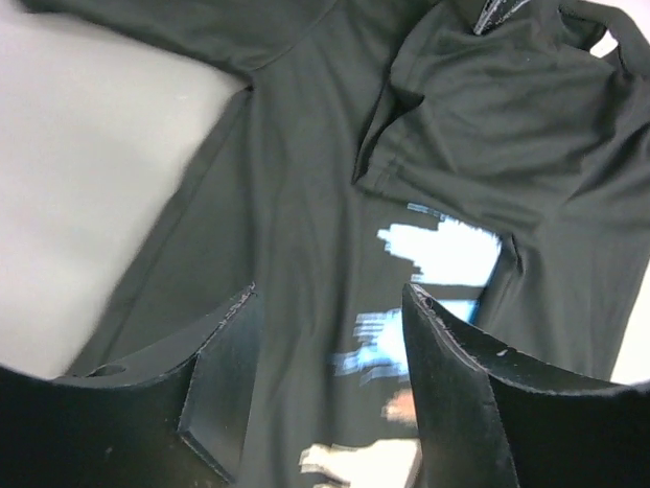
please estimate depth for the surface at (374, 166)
9.9 inches
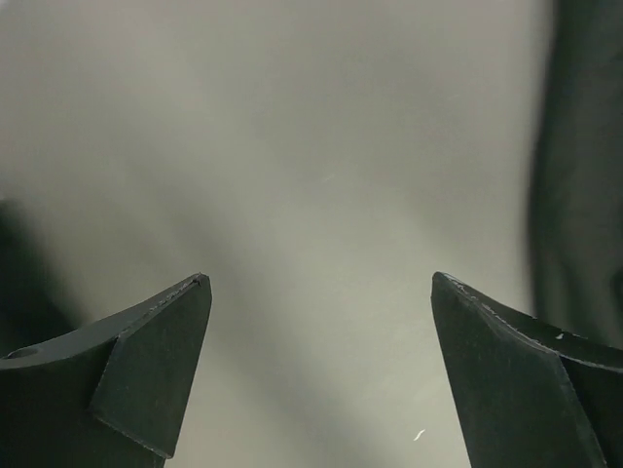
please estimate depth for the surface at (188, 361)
5.0 inches
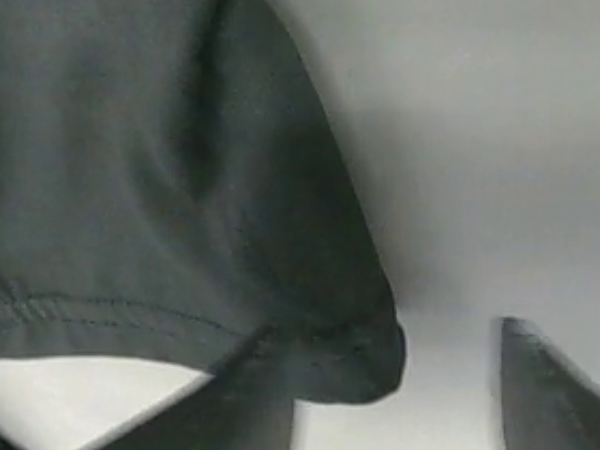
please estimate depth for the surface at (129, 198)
6.2 inches
